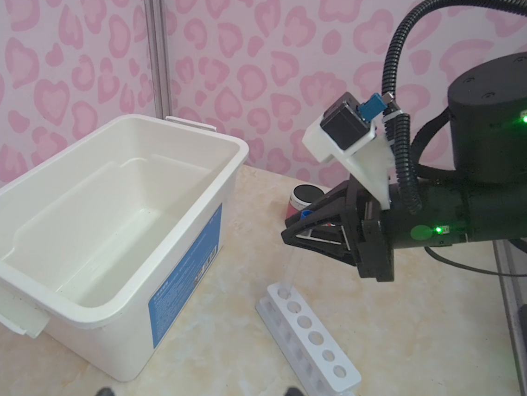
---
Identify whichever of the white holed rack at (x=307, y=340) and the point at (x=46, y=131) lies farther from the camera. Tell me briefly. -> the point at (x=46, y=131)
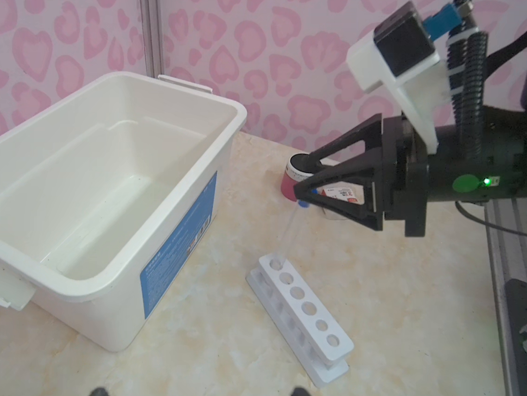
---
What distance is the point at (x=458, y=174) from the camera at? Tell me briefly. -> Somewhere near 10.4 inches.
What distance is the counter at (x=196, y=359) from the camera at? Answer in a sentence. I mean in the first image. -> I'd say 14.8 inches.
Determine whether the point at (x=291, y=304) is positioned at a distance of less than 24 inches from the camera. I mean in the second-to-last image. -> yes
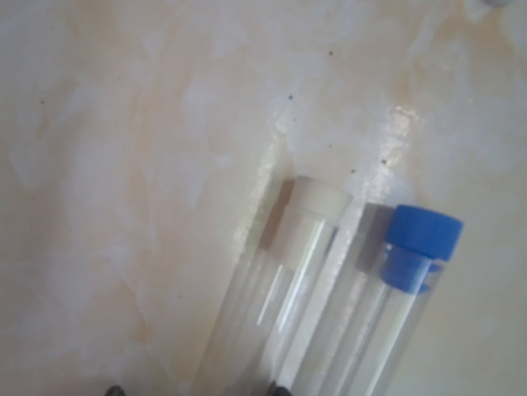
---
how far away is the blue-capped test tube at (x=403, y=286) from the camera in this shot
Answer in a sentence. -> It's 3.6 inches away.
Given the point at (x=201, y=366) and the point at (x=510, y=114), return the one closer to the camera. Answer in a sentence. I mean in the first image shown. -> The point at (x=510, y=114) is nearer.
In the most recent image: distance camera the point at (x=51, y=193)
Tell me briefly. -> Looks like 3.2 inches.
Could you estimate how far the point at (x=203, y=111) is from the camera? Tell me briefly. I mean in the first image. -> Roughly 31.1 inches.
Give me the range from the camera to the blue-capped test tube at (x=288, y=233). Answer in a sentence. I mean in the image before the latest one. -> I'd say 20.6 inches.
